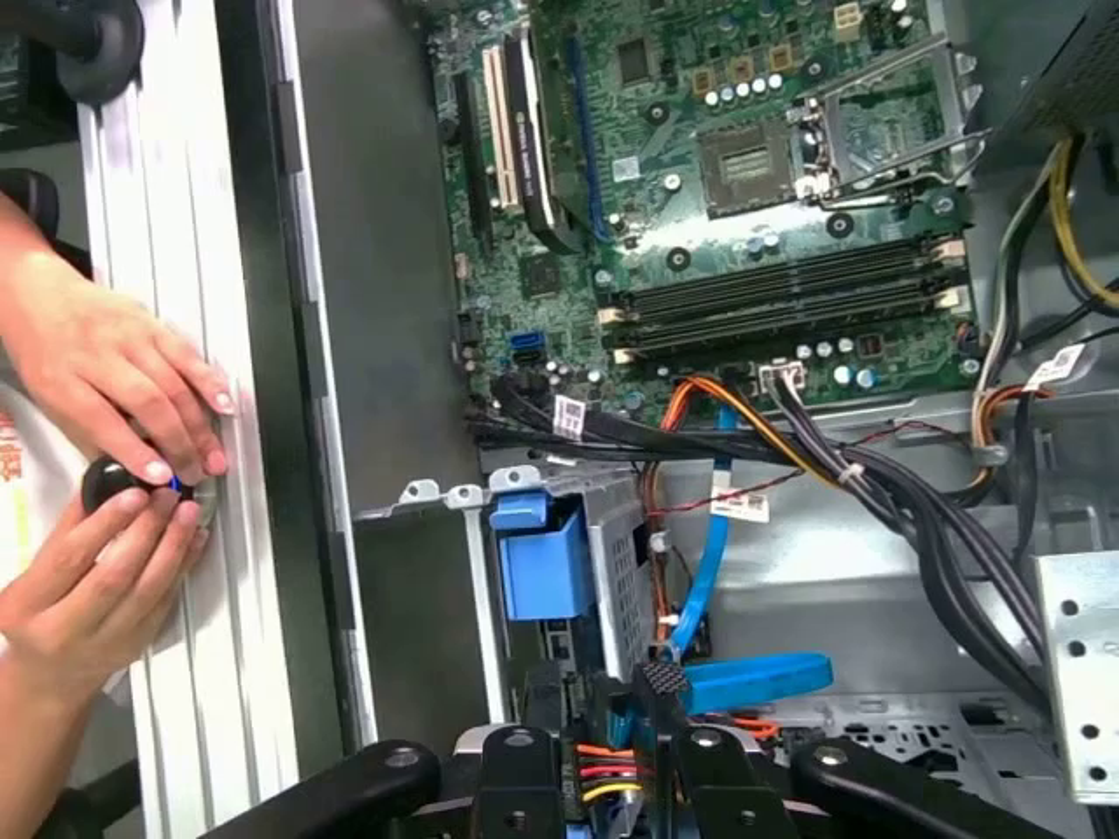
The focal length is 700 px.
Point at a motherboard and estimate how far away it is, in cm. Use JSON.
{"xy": [696, 184], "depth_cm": 33.9}
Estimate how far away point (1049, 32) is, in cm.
21.4
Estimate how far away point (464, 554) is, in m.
0.352
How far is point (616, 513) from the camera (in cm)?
24.7
